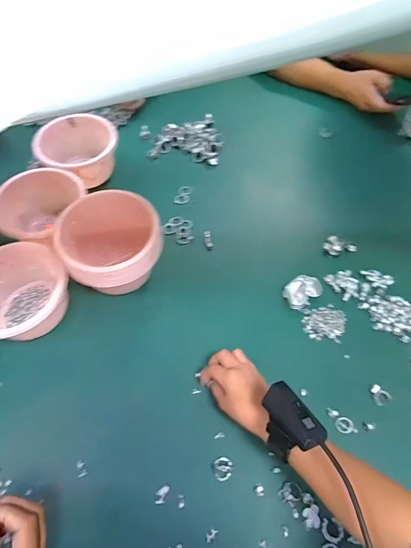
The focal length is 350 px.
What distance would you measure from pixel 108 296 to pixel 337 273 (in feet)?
1.29

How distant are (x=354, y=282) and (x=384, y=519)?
14.42 inches

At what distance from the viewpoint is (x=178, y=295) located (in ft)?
1.92

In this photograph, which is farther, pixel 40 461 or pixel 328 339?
pixel 328 339

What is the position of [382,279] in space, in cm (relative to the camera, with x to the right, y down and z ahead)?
(30.6, 0.9, 60.8)

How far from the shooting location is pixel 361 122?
32.50 inches

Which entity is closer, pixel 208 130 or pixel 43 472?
pixel 43 472

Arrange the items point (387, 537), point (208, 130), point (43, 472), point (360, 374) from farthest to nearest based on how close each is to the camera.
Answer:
point (208, 130)
point (360, 374)
point (43, 472)
point (387, 537)

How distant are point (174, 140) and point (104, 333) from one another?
1.481 feet

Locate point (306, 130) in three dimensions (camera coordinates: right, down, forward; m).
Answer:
(0.256, -0.364, 0.891)

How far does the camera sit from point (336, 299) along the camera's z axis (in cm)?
59.1

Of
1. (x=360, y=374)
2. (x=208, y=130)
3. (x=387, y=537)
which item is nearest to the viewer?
(x=387, y=537)

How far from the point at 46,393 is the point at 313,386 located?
15.56 inches

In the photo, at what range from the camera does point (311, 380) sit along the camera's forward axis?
0.52 meters

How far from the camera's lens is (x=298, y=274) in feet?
2.00

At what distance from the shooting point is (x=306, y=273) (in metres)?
0.61

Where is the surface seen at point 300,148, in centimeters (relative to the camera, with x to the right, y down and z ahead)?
(24.7, -32.5, 90.5)

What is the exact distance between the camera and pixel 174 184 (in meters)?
0.72

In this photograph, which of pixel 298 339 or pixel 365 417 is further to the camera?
pixel 298 339

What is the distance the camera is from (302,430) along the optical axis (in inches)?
13.89

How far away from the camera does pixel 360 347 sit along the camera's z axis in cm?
54.5

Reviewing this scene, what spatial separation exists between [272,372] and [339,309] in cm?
15.7

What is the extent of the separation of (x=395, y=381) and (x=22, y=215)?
678mm
